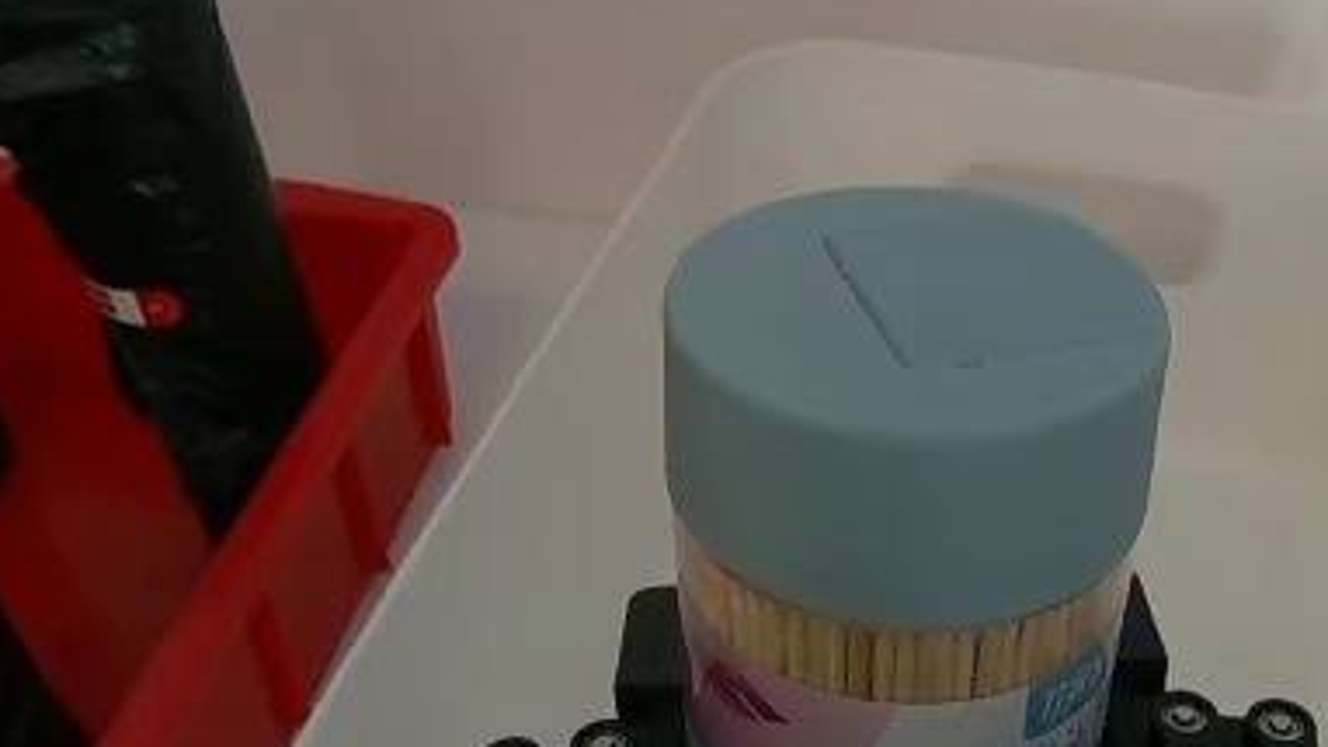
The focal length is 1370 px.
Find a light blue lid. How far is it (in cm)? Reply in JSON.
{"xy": [916, 376], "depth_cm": 10.8}
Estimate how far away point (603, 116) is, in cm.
46.5
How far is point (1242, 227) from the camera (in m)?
0.359
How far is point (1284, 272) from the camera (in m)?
0.361
